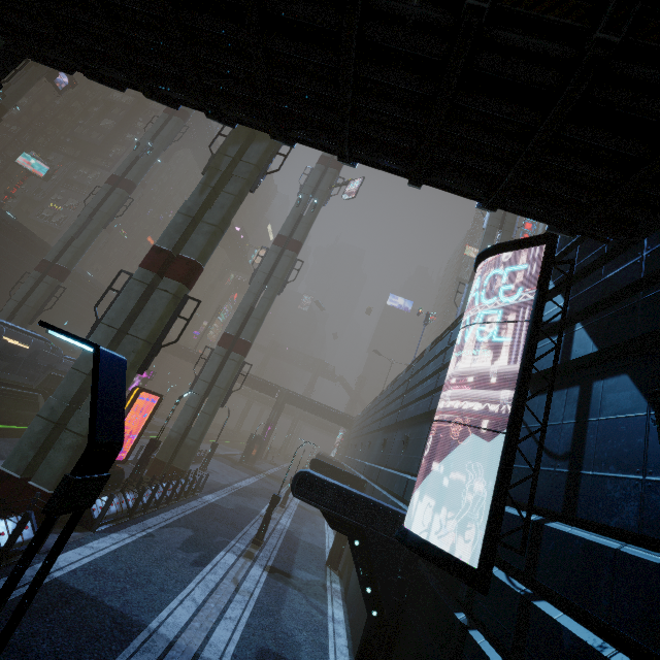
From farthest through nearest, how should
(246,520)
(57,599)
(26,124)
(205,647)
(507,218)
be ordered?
(26,124) > (507,218) > (246,520) > (205,647) > (57,599)

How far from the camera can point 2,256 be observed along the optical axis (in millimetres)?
32469

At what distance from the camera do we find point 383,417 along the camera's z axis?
79.3 ft

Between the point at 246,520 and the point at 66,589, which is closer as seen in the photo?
the point at 66,589

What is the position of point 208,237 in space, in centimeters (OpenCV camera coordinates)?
(-497, -379, 1355)

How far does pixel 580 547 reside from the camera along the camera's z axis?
385cm

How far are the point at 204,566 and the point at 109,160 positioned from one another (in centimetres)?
6296

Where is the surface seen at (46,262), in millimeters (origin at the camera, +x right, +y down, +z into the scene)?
(-21486, -5127, 25047)

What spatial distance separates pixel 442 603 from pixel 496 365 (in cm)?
507

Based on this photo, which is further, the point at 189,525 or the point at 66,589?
the point at 189,525

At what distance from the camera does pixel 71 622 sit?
755 cm

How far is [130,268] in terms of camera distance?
62.3 m

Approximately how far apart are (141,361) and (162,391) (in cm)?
6384

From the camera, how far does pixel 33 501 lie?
382 inches

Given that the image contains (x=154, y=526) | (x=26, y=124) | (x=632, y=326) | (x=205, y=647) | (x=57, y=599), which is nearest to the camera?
(x=632, y=326)

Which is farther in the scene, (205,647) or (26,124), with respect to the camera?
(26,124)

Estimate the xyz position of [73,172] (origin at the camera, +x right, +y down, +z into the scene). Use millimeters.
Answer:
(-40867, -25079, 52625)

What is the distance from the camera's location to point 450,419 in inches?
412

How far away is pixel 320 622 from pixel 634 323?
46.3 feet

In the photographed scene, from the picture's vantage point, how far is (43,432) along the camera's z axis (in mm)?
10875

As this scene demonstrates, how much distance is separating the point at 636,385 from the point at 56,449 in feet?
48.2

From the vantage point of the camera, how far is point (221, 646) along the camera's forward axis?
882 cm

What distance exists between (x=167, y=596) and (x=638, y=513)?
472 inches
